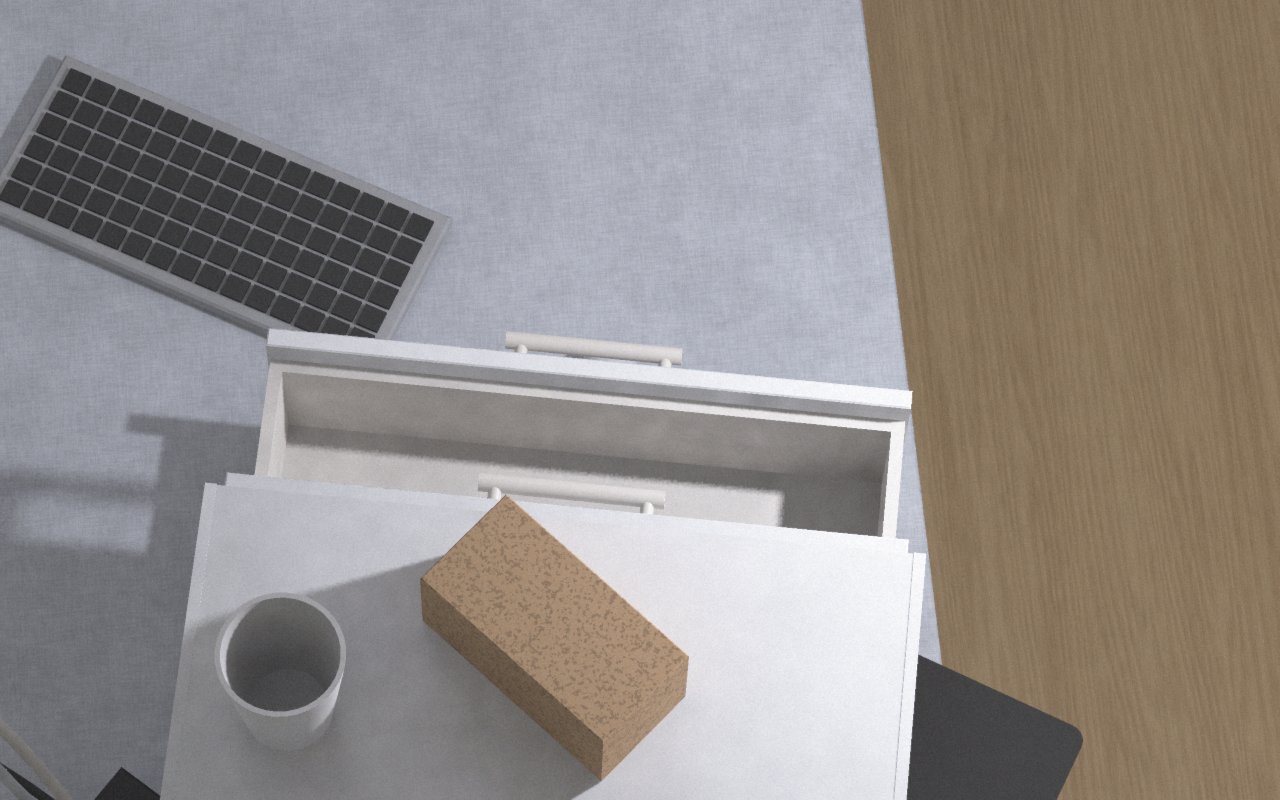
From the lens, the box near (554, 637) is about 2.65 m away.
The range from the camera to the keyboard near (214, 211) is 3.34 m.
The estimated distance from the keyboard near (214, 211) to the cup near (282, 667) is 0.69 m.
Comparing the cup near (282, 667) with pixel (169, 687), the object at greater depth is pixel (169, 687).
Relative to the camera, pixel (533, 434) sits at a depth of 3.00 m.
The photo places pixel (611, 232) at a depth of 3.35 m.
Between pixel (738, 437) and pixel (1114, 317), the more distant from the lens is pixel (1114, 317).
